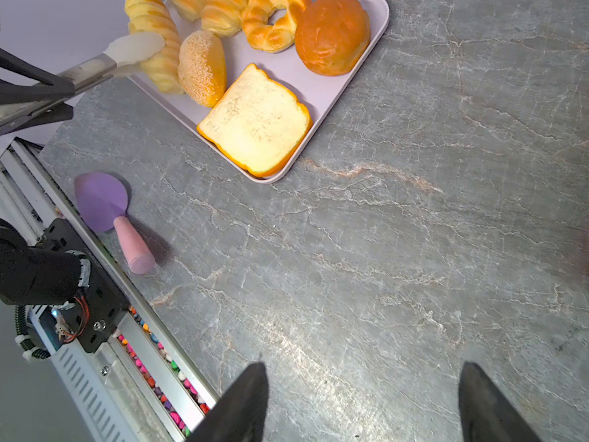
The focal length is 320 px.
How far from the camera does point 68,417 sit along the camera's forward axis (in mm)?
472

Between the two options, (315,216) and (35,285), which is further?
(35,285)

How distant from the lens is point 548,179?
264 mm

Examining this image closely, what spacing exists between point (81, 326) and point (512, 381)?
49.5 cm

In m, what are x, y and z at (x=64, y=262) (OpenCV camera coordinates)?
(-0.276, 0.045, 0.478)

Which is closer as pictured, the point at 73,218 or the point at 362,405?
the point at 362,405

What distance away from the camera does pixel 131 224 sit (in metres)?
0.50

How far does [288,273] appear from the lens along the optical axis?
373mm

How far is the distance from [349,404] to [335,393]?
17 millimetres

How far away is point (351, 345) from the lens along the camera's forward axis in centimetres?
32.4

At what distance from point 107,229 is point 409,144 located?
425 mm

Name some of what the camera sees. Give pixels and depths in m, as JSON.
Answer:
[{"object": "pale loaf", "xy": [163, 66], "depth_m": 0.450}]

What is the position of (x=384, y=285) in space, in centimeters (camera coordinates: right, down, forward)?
(9.2, 6.0, 32.0)

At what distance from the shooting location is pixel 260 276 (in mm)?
389

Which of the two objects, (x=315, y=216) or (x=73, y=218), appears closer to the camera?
(x=315, y=216)

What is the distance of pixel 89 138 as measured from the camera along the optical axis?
0.59 metres

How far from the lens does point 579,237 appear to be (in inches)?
9.66

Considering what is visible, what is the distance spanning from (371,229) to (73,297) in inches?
15.62
